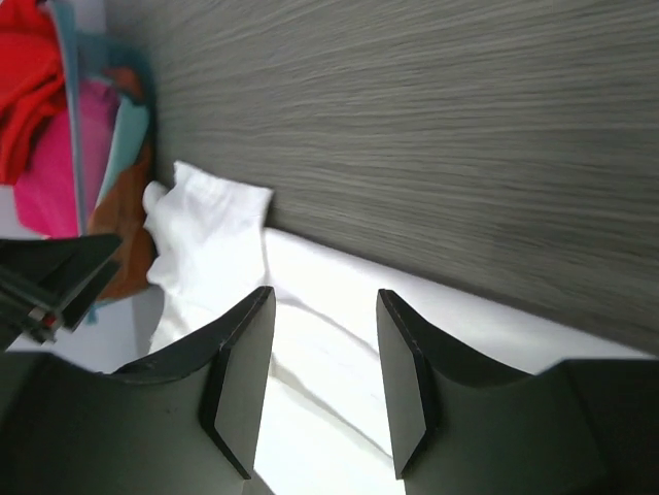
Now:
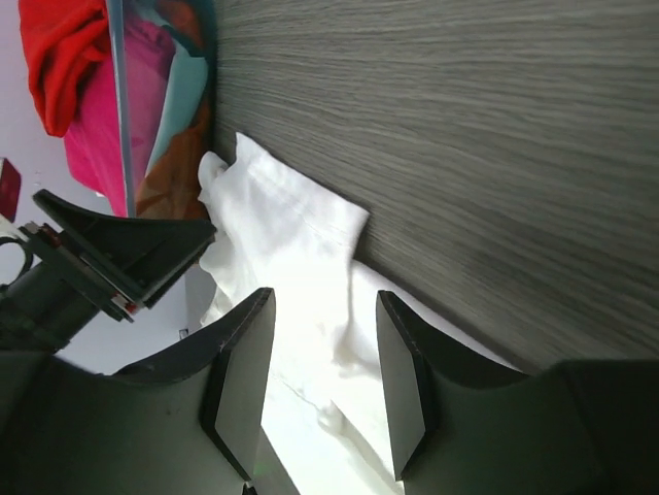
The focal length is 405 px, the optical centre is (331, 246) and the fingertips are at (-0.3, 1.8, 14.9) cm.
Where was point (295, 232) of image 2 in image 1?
[223, 221]
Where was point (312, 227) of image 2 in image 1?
[235, 212]
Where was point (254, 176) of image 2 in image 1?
[190, 190]
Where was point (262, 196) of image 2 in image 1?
[197, 203]
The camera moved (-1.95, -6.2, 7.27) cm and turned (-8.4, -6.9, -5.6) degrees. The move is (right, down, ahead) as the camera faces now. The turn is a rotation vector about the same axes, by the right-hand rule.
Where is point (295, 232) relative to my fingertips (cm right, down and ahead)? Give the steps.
Same point in image 1: (223, 221)
Lens distortion: small
Without the rotation = (223, 221) rotated by (8.4, 6.9, 5.6) degrees = (278, 154)
Shift in y = 154 - 232 = -78 px
Pixels from centre = 154 - 246 = -92 px
Depth = (focal length × move down - pixels from centre × move ahead) / shift = (405 × (-6.2) - (-92) × 7.27) / (-78) = (-2511 - (-668.84)) / (-78) = -1842.16 / (-78) = 23.6 cm
Right of the camera = (x - centre x) × depth / focal length = (295 - 331) × 23.6 / 405 = -2.1 cm
Down from the camera = (y - centre y) × depth / focal length = (232 - 246) × 23.6 / 405 = -0.8 cm
From the fingertips = (right, down, depth) - fingertips = (-2.1, -0.8, 23.6) - (-0.3, 1.8, 14.9) = (-1.8, -2.6, 8.7) cm
Between the fingers? no
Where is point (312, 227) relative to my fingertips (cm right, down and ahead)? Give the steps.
Same point in image 1: (235, 212)
Lens distortion: small
Without the rotation = (235, 212) rotated by (8.4, 6.9, 5.6) degrees = (290, 145)
Shift in y = 145 - 227 = -82 px
Pixels from centre = 145 - 246 = -101 px
Depth = (focal length × move down - pixels from centre × move ahead) / shift = (405 × (-6.2) - (-101) × 7.27) / (-82) = (-2511 - (-734.27)) / (-82) = -1776.73 / (-82) = 21.7 cm
Right of the camera = (x - centre x) × depth / focal length = (312 - 331) × 21.7 / 405 = -1.0 cm
Down from the camera = (y - centre y) × depth / focal length = (227 - 246) × 21.7 / 405 = -1.0 cm
From the fingertips = (right, down, depth) - fingertips = (-1.0, -1.0, 21.7) - (-0.3, 1.8, 14.9) = (-0.7, -2.8, 6.8) cm
Between the fingers? no
